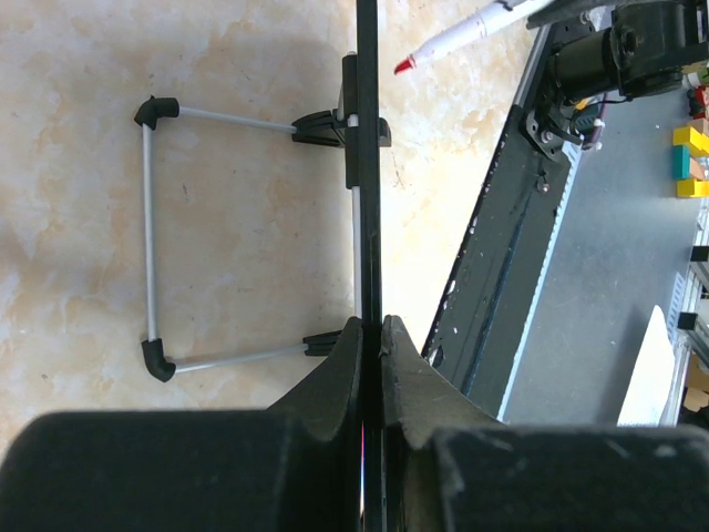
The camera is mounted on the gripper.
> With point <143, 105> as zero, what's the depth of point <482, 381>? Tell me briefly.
Depth-wise, point <482, 381> exceeds point <143, 105> by 17.9 centimeters.
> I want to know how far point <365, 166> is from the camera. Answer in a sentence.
From the look of it, point <365, 166> is 13.0 centimeters from the camera.
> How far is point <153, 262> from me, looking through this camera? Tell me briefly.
The camera sees point <153, 262> at a depth of 27.5 centimeters.
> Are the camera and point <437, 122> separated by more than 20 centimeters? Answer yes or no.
Yes.
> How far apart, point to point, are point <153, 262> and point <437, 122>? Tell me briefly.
Straight-line distance, point <153, 262> to point <437, 122>: 26.3 centimeters.
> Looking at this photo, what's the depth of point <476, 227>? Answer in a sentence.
Relative to the camera, point <476, 227> sits at a depth of 44.7 centimeters.
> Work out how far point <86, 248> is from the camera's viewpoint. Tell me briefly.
Measured from the camera, point <86, 248> is 25.6 centimeters away.
